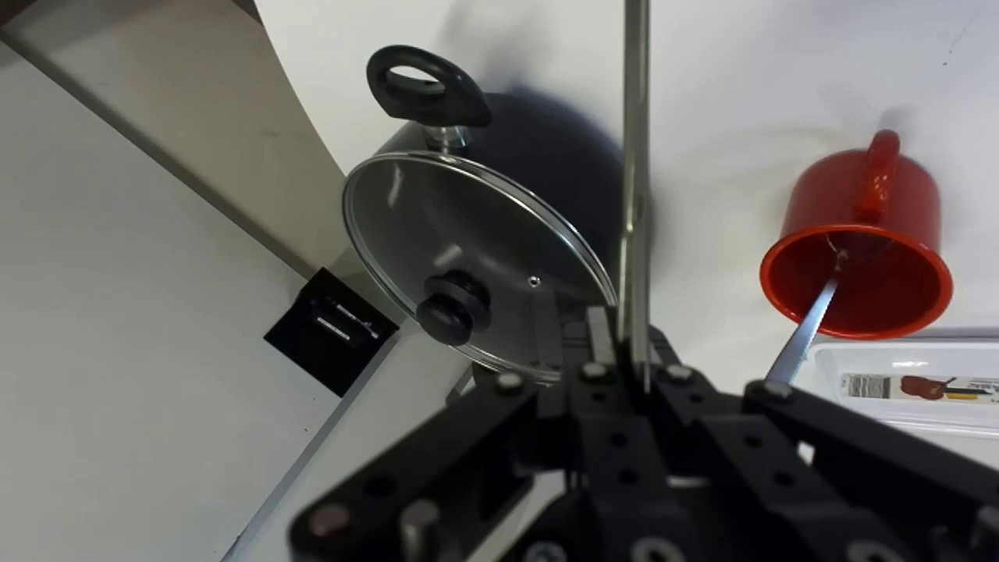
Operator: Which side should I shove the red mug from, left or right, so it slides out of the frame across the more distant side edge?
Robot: right
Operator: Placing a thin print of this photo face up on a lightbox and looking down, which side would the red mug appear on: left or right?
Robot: right
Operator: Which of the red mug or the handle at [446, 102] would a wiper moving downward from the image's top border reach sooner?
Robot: the handle
